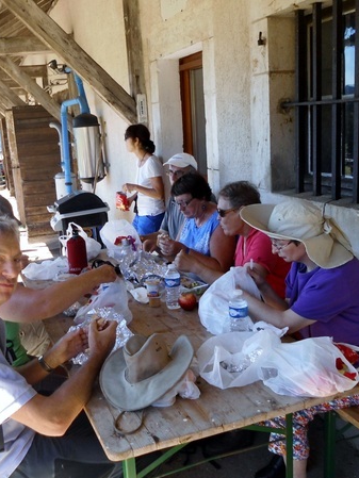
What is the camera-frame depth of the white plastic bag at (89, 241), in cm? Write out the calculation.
Edges: (65, 230), (99, 254)
Actual size across the view ~ 27.1 cm
Apparent size = sqrt((99 - 65)**2 + (254 - 230)**2) = 42 px
Focal length ~ 510 px
Distance from the camera = focal length * actual size / apparent size = 510 * 27.1 / 42 = 329.1 cm
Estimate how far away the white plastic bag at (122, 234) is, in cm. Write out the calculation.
Edges: (106, 222), (120, 255)
Actual size across the view ~ 25.9 cm
Apparent size = sqrt((120 - 106)**2 + (255 - 222)**2) = 36 px
Distance from the camera = focal length * actual size / apparent size = 510 * 25.9 / 36 = 366.9 cm
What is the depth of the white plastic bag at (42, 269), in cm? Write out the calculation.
Edges: (23, 275), (67, 266)
Actual size across the view ~ 29.0 cm
Apparent size = sqrt((67 - 23)**2 + (275 - 266)**2) = 45 px
Distance from the camera = focal length * actual size / apparent size = 510 * 29.0 / 45 = 328.7 cm
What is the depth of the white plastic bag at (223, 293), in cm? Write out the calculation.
Edges: (250, 275), (202, 325)
Actual size across the view ~ 29.4 cm
Apparent size = sqrt((250 - 202)**2 + (325 - 275)**2) = 69 px
Distance from the camera = focal length * actual size / apparent size = 510 * 29.4 / 69 = 217.3 cm
